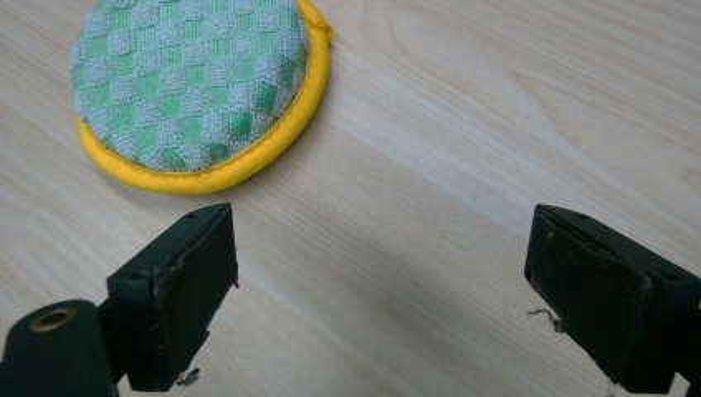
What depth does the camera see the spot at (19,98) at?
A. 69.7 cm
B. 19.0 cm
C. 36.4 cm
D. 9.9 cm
B.

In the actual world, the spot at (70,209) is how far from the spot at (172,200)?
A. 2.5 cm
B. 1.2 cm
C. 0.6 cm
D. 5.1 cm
D.

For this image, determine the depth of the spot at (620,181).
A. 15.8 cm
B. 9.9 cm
A.

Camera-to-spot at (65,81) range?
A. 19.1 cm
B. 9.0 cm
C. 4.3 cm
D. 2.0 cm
A.

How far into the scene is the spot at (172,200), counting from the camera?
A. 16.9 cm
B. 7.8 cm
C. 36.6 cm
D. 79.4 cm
A.

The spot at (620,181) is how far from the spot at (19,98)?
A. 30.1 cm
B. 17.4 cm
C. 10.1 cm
A.

